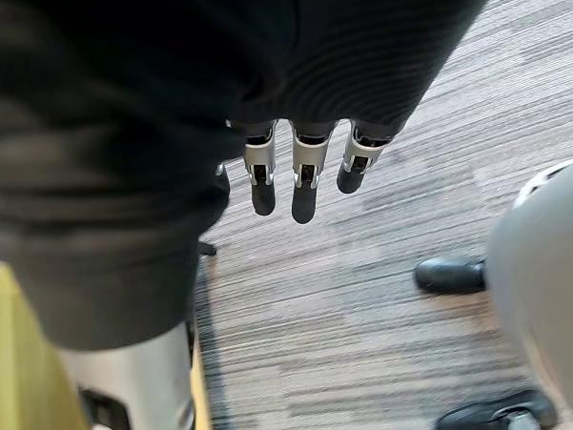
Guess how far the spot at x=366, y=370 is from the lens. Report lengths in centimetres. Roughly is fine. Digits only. 52
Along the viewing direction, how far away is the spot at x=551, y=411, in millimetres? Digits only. 412
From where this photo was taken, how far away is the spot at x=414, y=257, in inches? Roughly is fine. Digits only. 21
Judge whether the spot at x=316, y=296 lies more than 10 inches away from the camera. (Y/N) Y
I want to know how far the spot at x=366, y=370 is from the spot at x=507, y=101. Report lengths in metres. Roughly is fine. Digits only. 0.54
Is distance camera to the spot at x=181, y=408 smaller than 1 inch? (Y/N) N
